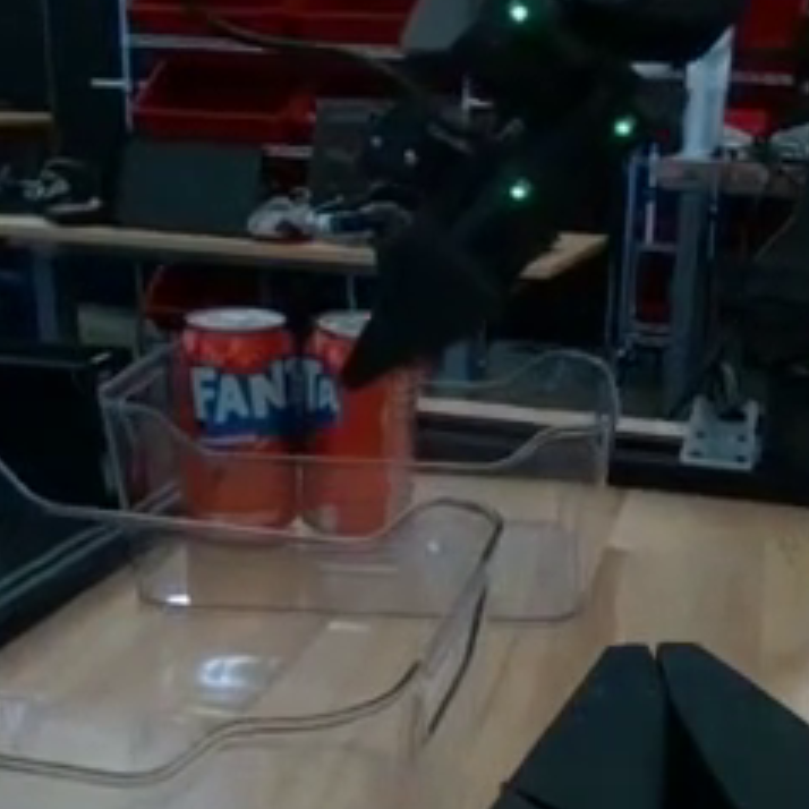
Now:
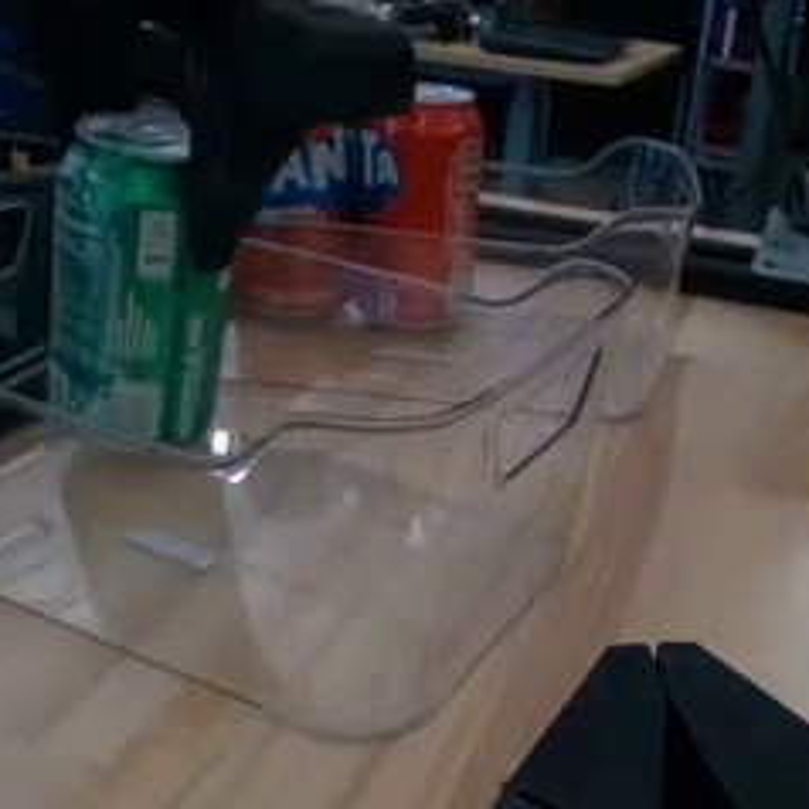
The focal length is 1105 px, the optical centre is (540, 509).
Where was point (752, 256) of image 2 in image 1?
[680, 447]
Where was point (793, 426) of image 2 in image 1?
[727, 613]
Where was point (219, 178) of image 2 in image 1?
moved
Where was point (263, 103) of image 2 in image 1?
moved
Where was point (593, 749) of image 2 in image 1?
on the gripper
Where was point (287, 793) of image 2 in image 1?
out of view
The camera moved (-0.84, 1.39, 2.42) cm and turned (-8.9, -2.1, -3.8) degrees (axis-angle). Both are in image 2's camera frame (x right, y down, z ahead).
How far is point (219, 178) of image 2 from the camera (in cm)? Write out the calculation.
Match in image 1: it moved, so can't triangulate
Depth ≈ 37.2 cm
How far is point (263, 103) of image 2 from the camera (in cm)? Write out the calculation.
Match in image 1: it moved, so can't triangulate
Depth ≈ 34.0 cm
